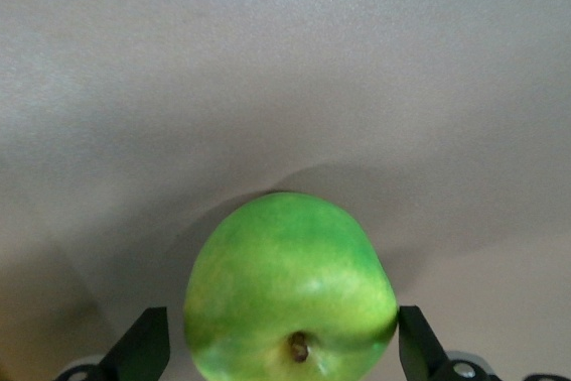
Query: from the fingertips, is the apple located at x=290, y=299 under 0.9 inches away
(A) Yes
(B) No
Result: (B)
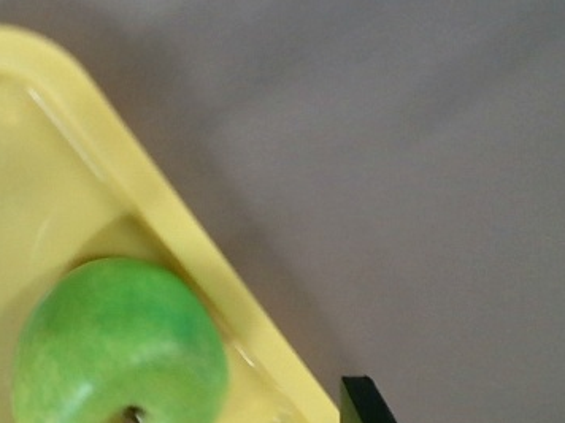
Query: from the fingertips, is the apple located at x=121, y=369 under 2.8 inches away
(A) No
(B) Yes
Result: (B)
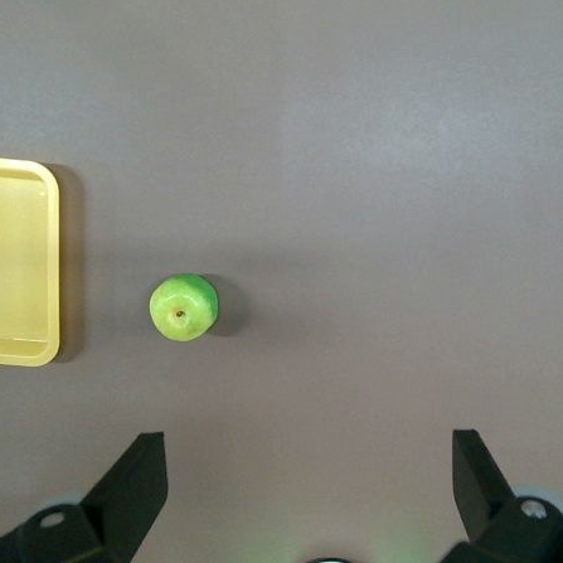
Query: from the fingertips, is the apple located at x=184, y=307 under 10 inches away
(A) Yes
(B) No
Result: (B)
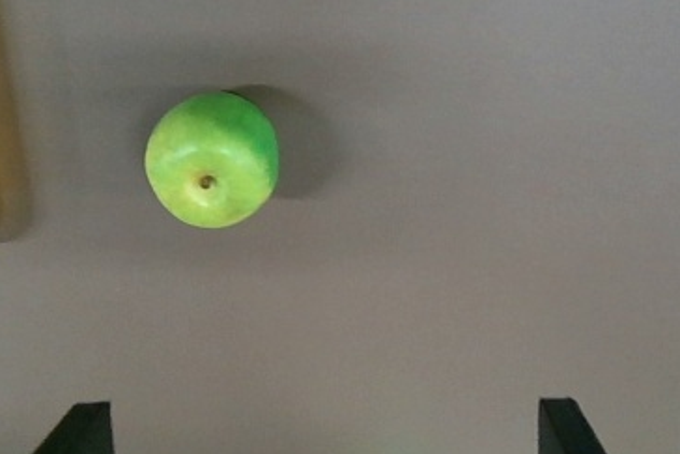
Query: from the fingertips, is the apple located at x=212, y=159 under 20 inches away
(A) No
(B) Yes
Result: (B)
